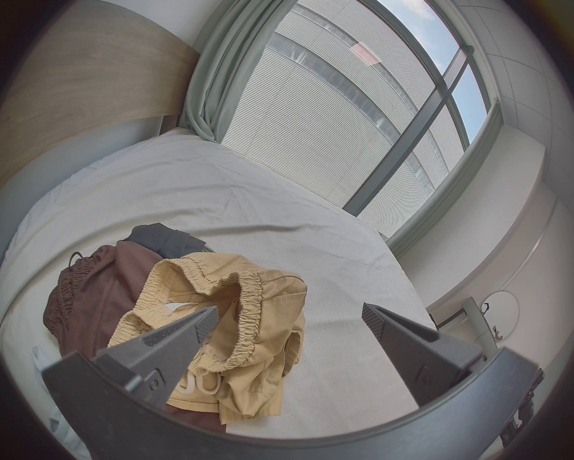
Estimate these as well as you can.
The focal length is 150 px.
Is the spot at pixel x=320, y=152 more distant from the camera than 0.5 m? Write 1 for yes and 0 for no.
1
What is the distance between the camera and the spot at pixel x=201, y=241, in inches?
Relative to the camera, the spot at pixel x=201, y=241 sits at a depth of 11.7 in.
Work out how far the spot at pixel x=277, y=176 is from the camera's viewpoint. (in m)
Relative to the camera, the spot at pixel x=277, y=176 sits at a depth of 1.016 m.
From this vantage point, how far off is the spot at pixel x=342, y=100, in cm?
From the lens, the spot at pixel x=342, y=100 is about 88.8 cm away.
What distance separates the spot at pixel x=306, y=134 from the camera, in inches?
From the viewpoint of this photo, the spot at pixel x=306, y=134 is 40.9 in away.
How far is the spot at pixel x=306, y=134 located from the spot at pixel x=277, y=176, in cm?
The estimated distance from the spot at pixel x=277, y=176 to the spot at pixel x=306, y=134 is 40.8 cm.
